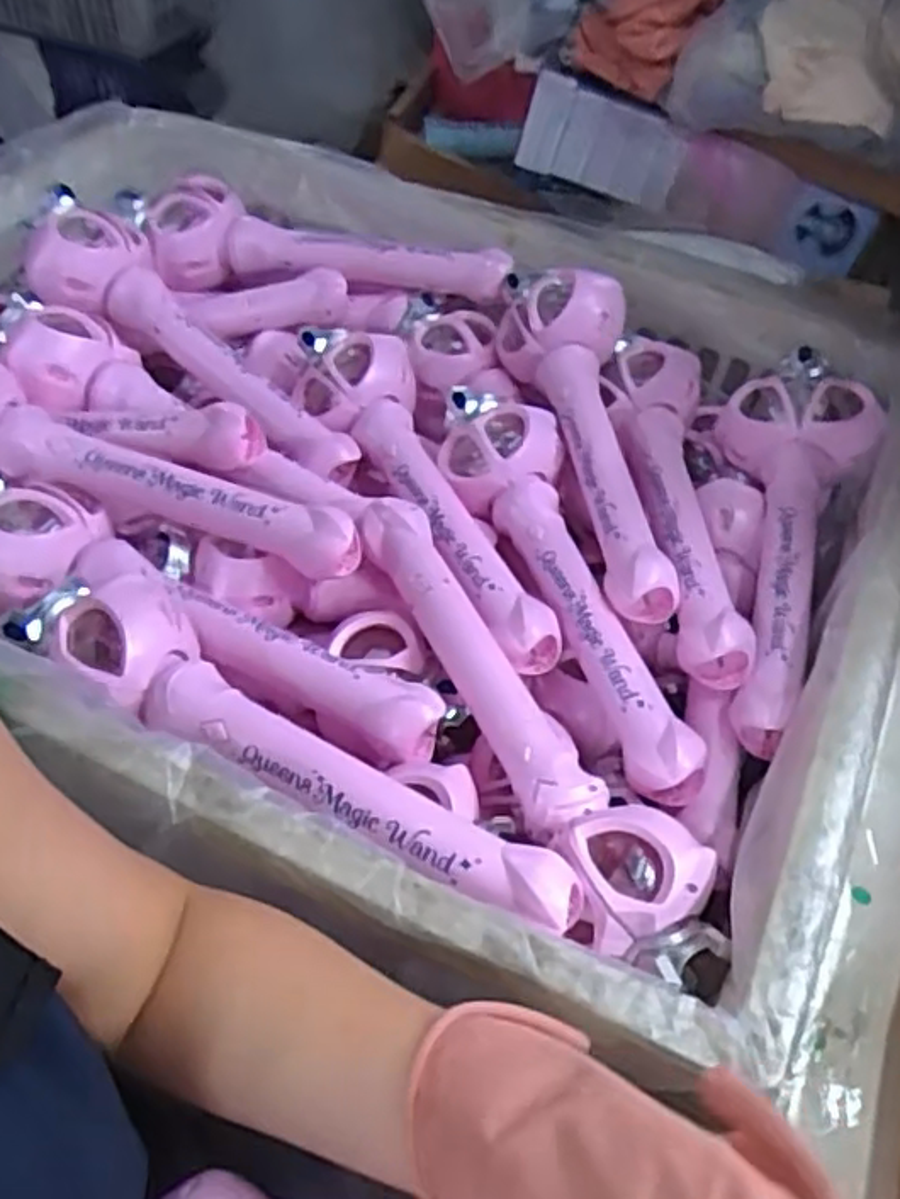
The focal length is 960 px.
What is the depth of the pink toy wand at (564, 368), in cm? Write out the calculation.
Edge pixels: (560, 268), (628, 621)
Physical size ~ 27.7 cm
Apparent size = sqrt((628 - 560)**2 + (621 - 268)**2) = 359 px
Distance from the camera = focal length * physical size / apparent size = 960 * 27.7 / 359 = 74.1 cm
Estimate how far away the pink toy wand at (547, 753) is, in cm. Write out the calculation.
Edge pixels: (360, 526), (721, 952)
Physical size ~ 34.0 cm
Apparent size = sqrt((721 - 360)**2 + (952 - 526)**2) = 558 px
Distance from the camera = focal length * physical size / apparent size = 960 * 34.0 / 558 = 58.5 cm
